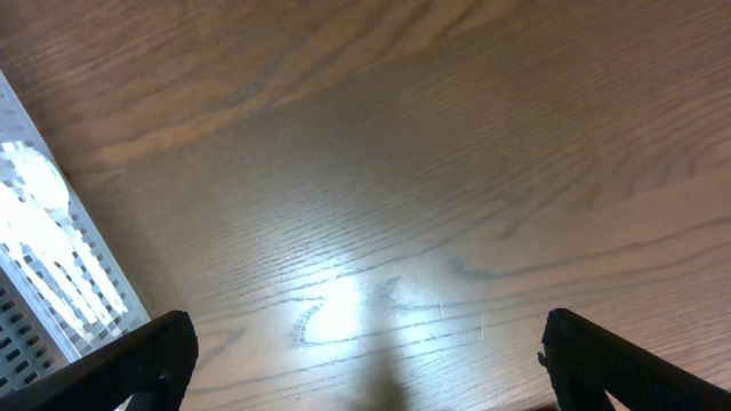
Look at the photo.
The camera sees the spot at pixel column 354, row 331 at a depth of 366mm.
The spot at pixel column 141, row 198 appears at a camera distance of 330mm.
Relative to the camera, the spot at pixel column 287, row 207 sits at a depth of 329mm.
The straight-line distance between the spot at pixel column 354, row 331 and the spot at pixel column 295, row 391 is 98mm.
